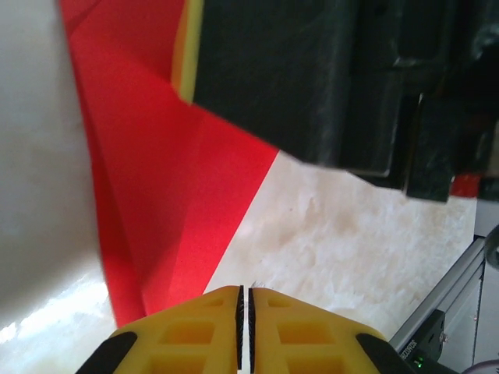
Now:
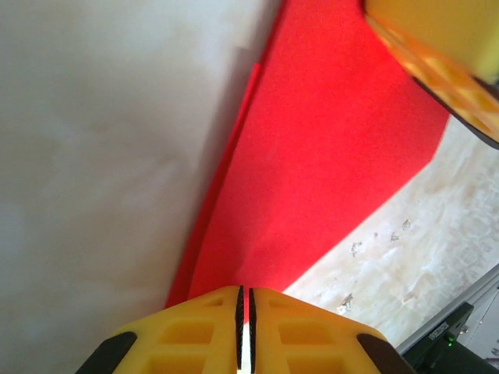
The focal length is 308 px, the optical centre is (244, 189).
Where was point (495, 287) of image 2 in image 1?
[476, 278]
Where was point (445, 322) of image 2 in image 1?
[412, 340]
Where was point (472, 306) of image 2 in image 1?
[442, 312]
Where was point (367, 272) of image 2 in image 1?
hidden
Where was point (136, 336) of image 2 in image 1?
on the gripper
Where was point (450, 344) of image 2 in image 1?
[420, 364]
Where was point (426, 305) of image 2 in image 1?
hidden
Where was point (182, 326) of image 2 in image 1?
on the gripper
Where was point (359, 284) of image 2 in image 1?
hidden
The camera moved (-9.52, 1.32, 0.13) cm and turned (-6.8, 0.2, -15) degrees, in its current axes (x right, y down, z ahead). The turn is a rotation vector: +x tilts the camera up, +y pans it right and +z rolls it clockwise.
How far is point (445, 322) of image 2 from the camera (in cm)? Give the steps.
Same point in image 1: (412, 340)
Lens distortion: small
Corrected for the turn = (412, 340) rotated by (6.8, -0.2, 15) degrees = (364, 332)
Disparity in x = 364 − 445 = -81 px
Pixels from centre = 364 − 244 = 120 px
Depth = (focal length × move right − pixels from centre × move ahead) / disparity = (308 × (-9.52) − 120 × 0.13) / (-81) = (-2932.16 − 15.6) / (-81) = -2947.76 / (-81) = 36.4 cm
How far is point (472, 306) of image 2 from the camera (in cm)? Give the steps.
Same point in image 1: (442, 312)
Lens distortion: small
Corrected for the turn = (442, 312) rotated by (6.8, -0.2, 15) degrees = (399, 315)
Disparity in x = 399 − 472 = -73 px
Pixels from centre = 399 − 244 = 155 px
Depth = (focal length × move right − pixels from centre × move ahead) / disparity = (308 × (-9.52) − 155 × 0.13) / (-73) = (-2932.16 − 20.15) / (-73) = -2952.31 / (-73) = 40.4 cm
